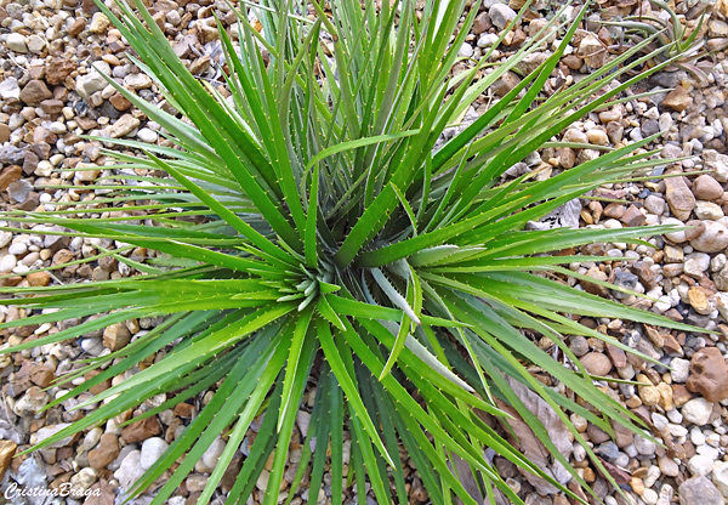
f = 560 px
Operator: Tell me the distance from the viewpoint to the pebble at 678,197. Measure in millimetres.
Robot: 499 mm.
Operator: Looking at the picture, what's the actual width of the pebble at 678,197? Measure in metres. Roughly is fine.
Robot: I'd say 0.02 m.
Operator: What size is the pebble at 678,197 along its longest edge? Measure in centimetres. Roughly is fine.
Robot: Maybe 4 cm.
